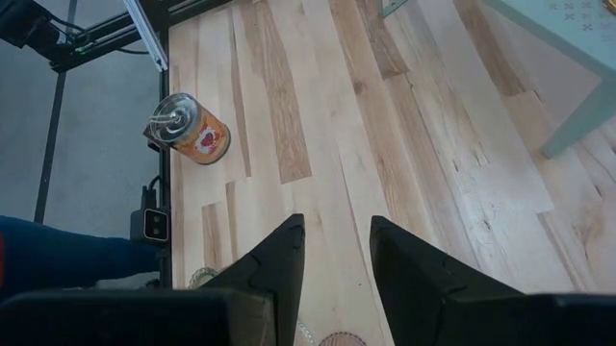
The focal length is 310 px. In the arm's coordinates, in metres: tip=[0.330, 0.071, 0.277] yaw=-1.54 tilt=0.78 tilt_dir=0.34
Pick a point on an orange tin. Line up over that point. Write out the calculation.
Orange tin: at (187, 128)
Spot straight below the gripper: (387, 277)
Error right in the picture ≈ -0.243 m
Error up in the picture ≈ 0.190 m
Picture right, in the arm's axes = (cos(yaw), sin(yaw)) = (cos(-1.54), sin(-1.54)) = (0.031, -1.000)
Picture up, in the arm's axes = (-sin(yaw), cos(yaw)) = (1.000, 0.031)
Move = error right * picture right + error up * picture up = -0.243 * (0.031, -1.000) + 0.190 * (1.000, 0.031) = (0.182, 0.249) m
Target = tip + move = (0.330, 0.071) + (0.182, 0.249) = (0.512, 0.320) m
Length of the move = sqrt(0.182^2 + 0.249^2) = 0.308 m
Already lined up (within 0.02 m)? 0.308 >= 0.02, so no
